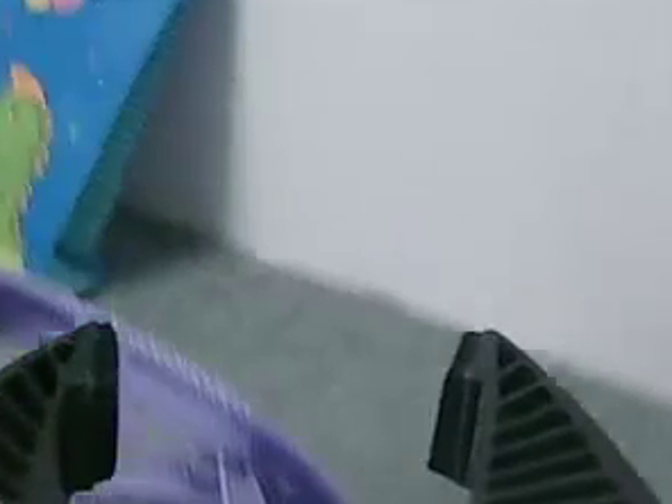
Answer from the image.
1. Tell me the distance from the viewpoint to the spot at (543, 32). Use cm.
Around 48.0 cm
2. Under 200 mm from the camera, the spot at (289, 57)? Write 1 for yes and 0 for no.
0
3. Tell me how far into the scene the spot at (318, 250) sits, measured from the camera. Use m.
Around 0.600 m
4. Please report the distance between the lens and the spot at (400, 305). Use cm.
Around 58.3 cm
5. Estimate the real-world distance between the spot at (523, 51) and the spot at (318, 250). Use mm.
Around 175 mm
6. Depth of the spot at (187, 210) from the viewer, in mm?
Around 645 mm
